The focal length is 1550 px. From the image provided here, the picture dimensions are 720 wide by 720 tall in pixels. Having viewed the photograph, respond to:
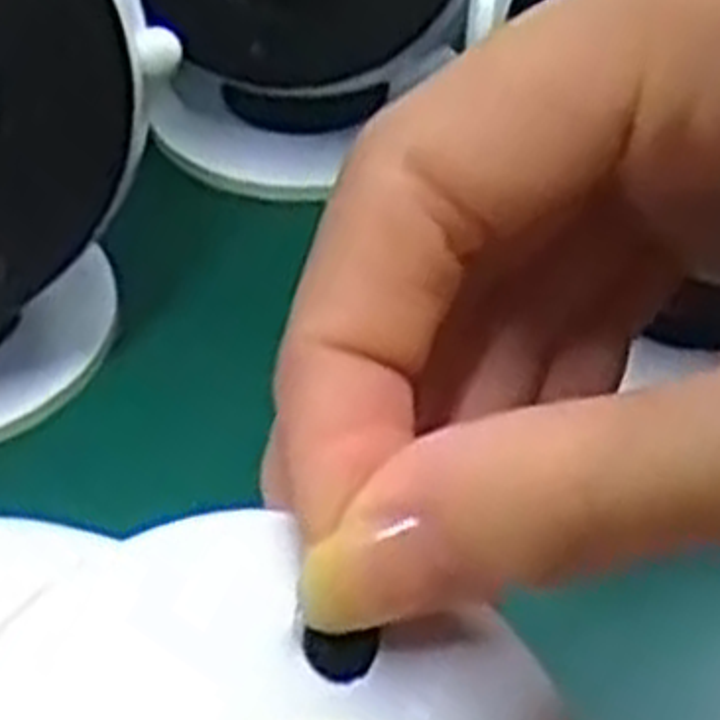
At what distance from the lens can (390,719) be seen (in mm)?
146

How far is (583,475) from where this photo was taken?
0.13m

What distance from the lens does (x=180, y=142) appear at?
15.59 inches

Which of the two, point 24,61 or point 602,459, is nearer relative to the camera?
point 602,459

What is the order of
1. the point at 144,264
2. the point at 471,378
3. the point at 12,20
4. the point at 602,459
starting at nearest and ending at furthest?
the point at 602,459 < the point at 471,378 < the point at 12,20 < the point at 144,264

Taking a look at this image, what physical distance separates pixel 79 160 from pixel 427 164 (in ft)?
0.57

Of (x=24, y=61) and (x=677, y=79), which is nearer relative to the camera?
(x=677, y=79)

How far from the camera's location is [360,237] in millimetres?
140

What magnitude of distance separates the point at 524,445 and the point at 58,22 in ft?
0.61

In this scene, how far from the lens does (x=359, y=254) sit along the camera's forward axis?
0.461ft

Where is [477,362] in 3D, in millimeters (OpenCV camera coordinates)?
(13, 0, 167)

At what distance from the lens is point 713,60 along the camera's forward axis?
0.425 feet

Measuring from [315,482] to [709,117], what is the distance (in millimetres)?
47

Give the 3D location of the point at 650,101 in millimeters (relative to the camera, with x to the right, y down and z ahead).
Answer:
(25, -22, 134)

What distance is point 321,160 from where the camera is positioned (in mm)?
385

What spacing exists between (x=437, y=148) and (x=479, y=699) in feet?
0.18

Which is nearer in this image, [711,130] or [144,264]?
[711,130]

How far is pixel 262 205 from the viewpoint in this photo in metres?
0.39

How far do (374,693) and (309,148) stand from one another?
25.7 cm

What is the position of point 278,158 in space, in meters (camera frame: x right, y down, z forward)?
(-0.021, -0.051, 0.390)

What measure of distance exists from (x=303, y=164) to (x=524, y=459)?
0.26 m

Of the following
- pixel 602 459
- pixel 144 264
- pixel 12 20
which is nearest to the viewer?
pixel 602 459

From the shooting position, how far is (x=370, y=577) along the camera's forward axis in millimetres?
138
